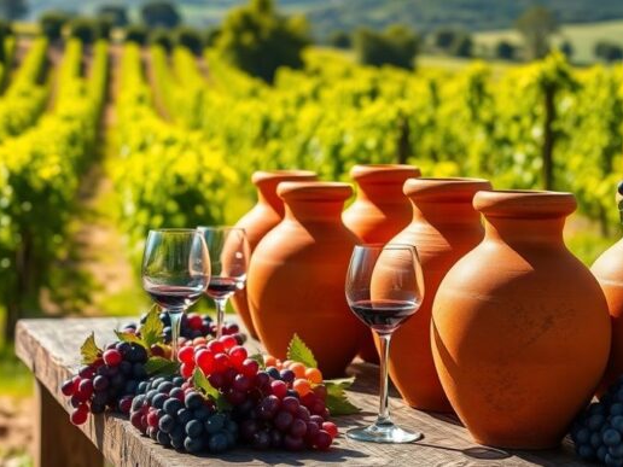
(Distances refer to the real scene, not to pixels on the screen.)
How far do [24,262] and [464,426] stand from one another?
885 centimetres

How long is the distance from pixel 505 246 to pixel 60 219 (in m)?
9.44

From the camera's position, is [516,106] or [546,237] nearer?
[546,237]

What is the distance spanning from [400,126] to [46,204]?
4284 mm

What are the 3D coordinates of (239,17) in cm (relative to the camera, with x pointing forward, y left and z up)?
(7876, 454, 1367)

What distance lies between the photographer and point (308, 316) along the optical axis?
3.01 metres

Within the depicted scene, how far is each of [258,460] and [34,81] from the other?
5388 cm

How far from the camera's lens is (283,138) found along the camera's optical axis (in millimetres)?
20642

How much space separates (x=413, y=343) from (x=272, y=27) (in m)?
77.6

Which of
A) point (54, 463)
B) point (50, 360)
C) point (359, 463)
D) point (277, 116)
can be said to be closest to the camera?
point (359, 463)

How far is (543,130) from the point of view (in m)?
12.6

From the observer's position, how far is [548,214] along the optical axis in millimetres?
2391

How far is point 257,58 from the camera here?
256 feet

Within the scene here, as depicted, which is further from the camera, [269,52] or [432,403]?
[269,52]

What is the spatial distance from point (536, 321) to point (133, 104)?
89.9 ft

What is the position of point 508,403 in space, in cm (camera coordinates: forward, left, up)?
(236, -38, -32)

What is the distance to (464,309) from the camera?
7.76 feet

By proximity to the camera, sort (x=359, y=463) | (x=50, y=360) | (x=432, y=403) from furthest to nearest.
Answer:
(x=50, y=360)
(x=432, y=403)
(x=359, y=463)

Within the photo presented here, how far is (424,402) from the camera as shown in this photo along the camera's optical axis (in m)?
2.75

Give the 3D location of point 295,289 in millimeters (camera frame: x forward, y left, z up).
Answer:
(2990, 39, -133)

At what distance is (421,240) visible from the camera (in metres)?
2.70

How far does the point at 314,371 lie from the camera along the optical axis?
2.62 m

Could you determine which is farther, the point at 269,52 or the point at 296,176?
the point at 269,52
